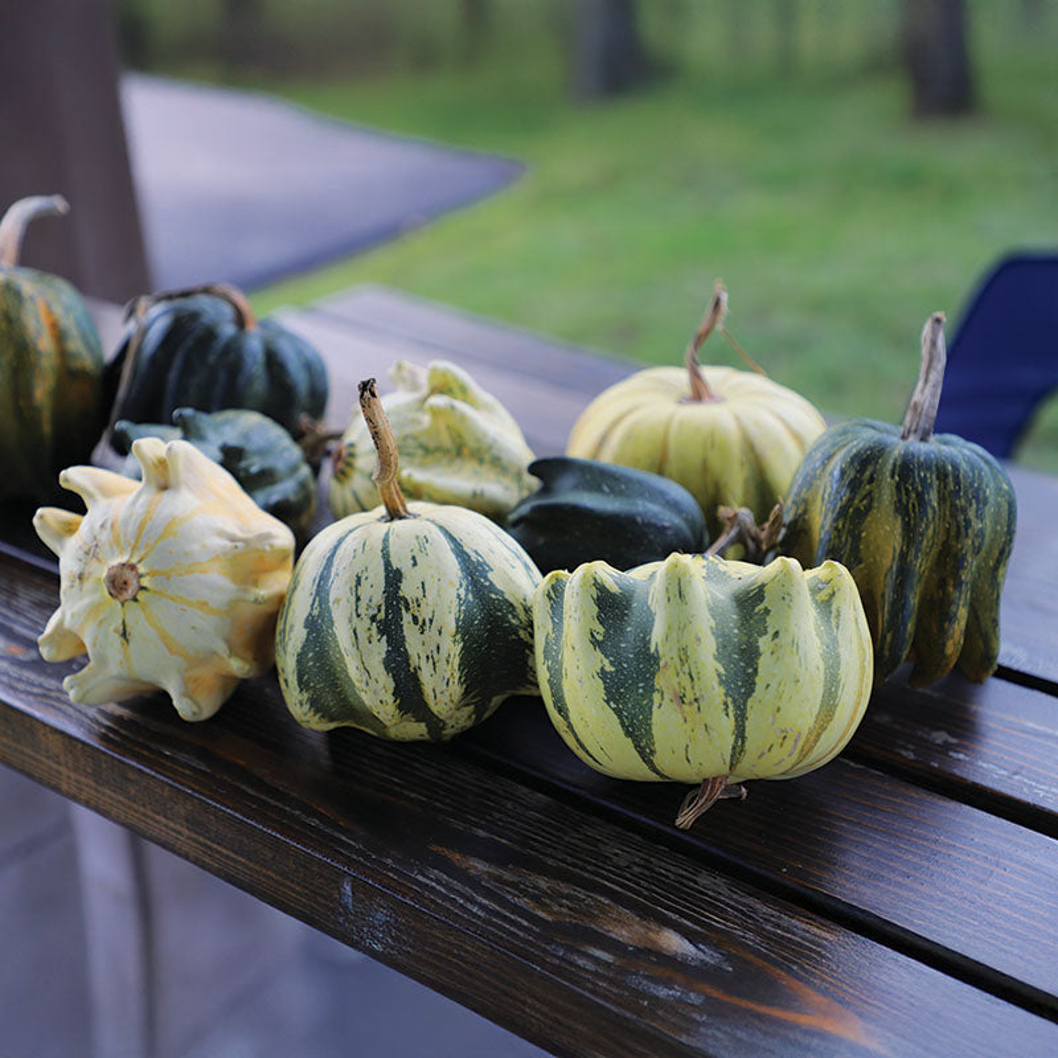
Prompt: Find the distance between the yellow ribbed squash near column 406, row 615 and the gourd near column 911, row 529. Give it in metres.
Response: Roughly 0.186 metres

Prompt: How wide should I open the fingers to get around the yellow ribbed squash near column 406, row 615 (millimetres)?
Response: Roughly 85 millimetres

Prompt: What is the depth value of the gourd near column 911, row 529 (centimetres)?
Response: Roughly 69.4 centimetres

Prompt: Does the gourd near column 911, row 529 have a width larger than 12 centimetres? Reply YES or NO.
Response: NO

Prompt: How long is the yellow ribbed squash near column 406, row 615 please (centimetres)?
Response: Roughly 12.2 centimetres

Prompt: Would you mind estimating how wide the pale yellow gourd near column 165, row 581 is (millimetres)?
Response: Roughly 82 millimetres

